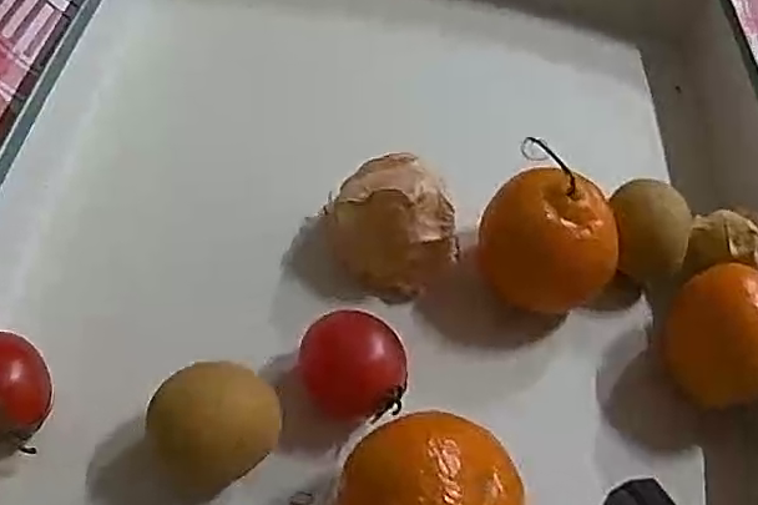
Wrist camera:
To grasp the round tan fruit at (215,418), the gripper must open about 2.7 centimetres.
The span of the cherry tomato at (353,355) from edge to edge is 2.3 centimetres.
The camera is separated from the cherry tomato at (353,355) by 15.8 centimetres.
